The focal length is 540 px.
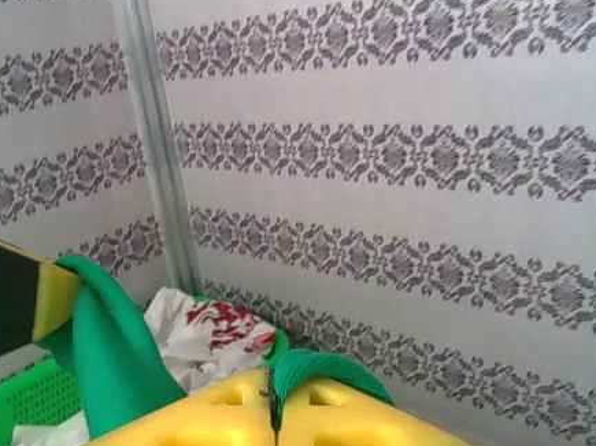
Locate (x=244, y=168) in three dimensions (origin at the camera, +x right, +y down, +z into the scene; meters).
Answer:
(-0.076, -0.077, 0.759)

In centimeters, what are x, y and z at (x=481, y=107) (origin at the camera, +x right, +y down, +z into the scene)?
(17.8, -11.3, 52.6)

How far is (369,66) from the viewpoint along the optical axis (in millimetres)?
583

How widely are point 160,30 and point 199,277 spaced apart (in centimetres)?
40.2

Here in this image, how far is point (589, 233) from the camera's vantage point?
0.506 meters

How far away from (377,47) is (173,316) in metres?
0.508

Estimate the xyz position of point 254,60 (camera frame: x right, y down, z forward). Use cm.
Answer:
(-5.6, -20.8, 67.9)

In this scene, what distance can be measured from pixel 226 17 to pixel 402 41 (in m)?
0.250

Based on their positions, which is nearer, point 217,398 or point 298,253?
point 217,398

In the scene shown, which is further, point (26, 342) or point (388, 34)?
point (388, 34)

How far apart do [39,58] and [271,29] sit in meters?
0.309

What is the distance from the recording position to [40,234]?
716mm

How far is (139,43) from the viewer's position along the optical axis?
0.765 m

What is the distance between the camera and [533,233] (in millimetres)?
539

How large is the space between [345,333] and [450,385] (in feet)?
0.492

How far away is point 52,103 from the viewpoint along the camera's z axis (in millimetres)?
702

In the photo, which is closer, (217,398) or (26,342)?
(217,398)

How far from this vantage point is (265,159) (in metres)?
0.728

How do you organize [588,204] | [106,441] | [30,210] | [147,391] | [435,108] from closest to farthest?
[106,441], [147,391], [588,204], [435,108], [30,210]

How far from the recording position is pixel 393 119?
0.589 metres

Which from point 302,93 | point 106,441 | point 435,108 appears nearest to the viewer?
point 106,441

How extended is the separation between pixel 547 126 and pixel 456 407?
0.360 m

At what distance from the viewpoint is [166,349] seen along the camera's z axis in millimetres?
783
